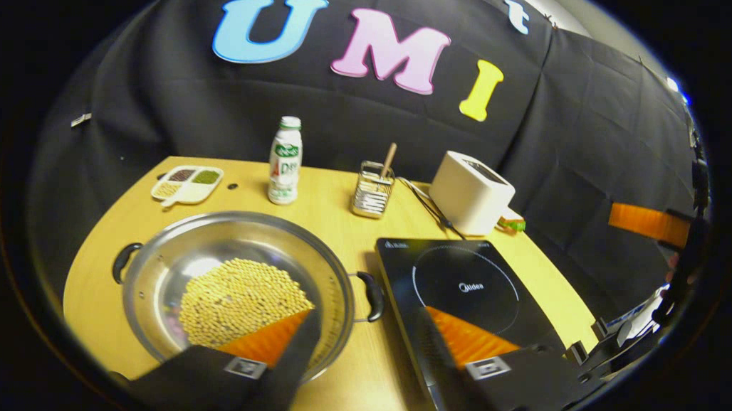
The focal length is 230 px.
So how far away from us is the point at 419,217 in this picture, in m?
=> 0.556 meters.
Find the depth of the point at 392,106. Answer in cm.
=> 67.5 centimeters.
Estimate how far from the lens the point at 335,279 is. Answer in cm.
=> 26.4 centimeters.
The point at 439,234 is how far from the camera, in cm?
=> 50.7 centimeters.
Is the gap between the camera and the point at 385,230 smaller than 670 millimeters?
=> Yes.
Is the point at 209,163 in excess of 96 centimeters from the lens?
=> No.
